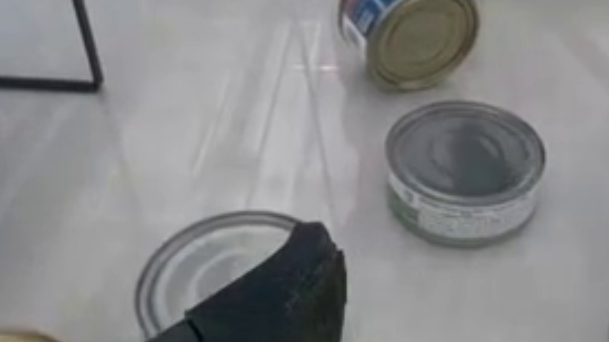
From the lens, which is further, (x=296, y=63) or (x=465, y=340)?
(x=296, y=63)

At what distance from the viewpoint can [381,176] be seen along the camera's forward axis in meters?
0.418

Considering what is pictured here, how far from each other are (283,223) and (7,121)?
220mm

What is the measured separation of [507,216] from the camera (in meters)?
0.362

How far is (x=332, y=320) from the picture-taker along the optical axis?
0.317 feet

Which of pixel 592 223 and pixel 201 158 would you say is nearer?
pixel 592 223

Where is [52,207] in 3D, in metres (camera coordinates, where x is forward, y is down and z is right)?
(0.416, 0.019, -0.132)

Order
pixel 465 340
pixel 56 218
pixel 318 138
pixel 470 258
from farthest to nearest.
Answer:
pixel 318 138 → pixel 56 218 → pixel 470 258 → pixel 465 340

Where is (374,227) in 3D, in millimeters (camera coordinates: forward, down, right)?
(388, 30, 38)

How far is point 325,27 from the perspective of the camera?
0.545m

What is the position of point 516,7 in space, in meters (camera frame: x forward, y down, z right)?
(0.560, -0.132, 0.171)

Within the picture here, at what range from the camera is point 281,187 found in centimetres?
41.7

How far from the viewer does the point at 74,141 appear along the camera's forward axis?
1.505 ft

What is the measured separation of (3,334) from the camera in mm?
296

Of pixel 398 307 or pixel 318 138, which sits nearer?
pixel 398 307

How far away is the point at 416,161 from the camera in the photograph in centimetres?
37.8

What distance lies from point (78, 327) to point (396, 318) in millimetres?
145

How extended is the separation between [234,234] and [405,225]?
94 mm

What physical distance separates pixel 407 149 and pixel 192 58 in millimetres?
201

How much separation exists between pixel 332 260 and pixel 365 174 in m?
0.328

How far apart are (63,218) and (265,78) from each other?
161 mm

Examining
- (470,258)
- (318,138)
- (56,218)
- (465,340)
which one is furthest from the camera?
(318,138)

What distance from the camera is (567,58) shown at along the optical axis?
0.500m
